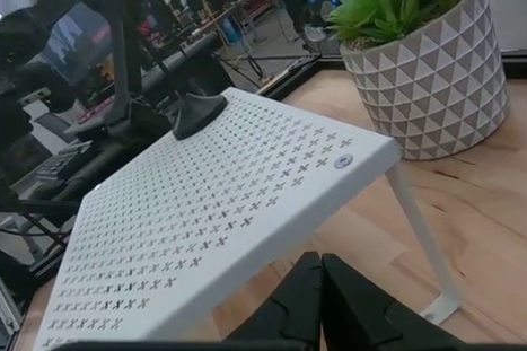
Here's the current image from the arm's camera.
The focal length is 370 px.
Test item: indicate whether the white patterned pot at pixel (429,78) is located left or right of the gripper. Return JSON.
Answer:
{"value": "right"}
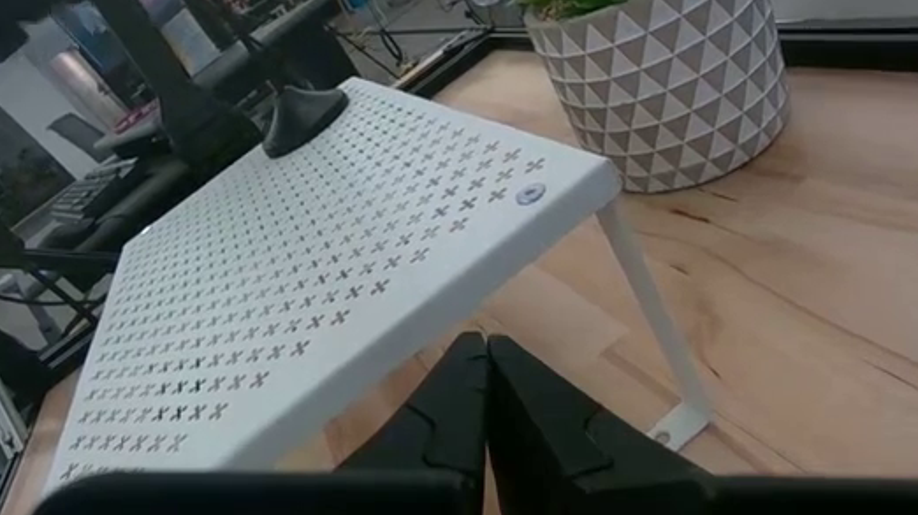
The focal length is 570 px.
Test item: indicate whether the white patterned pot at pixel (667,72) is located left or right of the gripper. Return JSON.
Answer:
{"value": "right"}
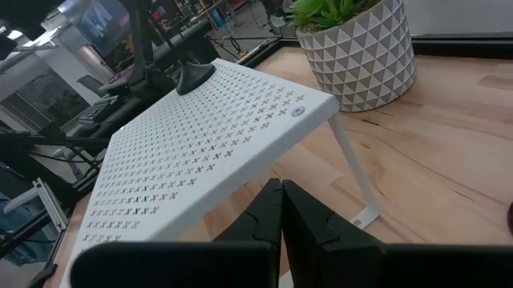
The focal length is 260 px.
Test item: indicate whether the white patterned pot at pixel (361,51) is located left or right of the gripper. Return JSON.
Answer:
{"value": "right"}
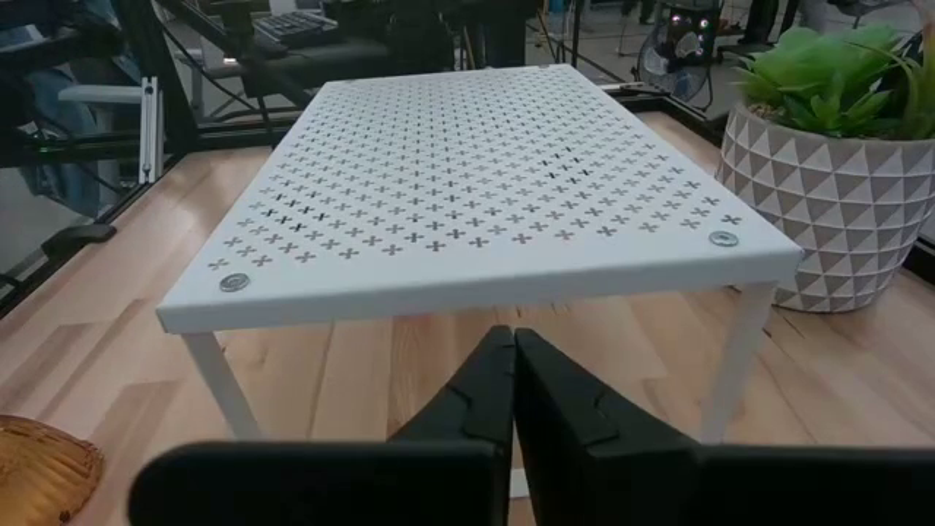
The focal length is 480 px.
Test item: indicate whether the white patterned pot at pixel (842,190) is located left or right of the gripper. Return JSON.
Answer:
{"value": "right"}
